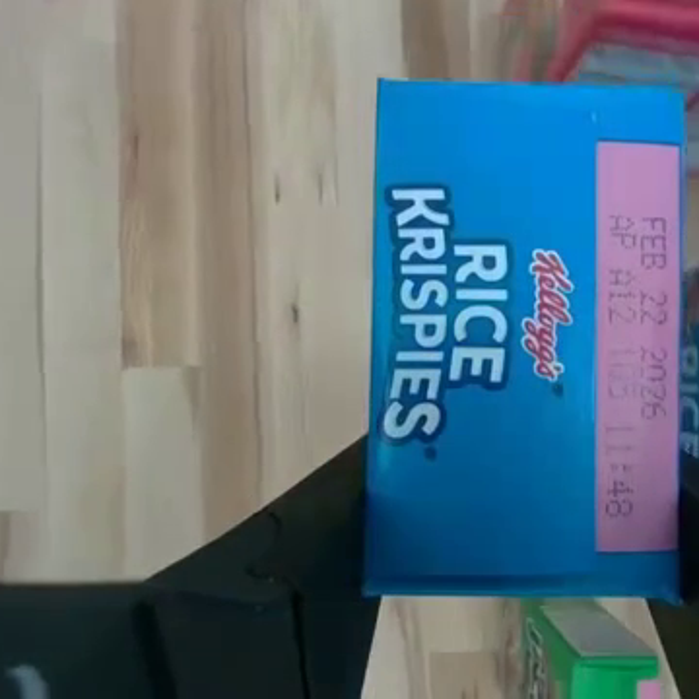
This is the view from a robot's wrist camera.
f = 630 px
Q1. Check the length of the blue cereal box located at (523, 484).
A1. 69 millimetres

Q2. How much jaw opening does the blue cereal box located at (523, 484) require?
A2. 41 millimetres

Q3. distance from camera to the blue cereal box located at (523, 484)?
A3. 81 millimetres

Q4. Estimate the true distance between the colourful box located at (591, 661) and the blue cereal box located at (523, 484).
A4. 246 millimetres

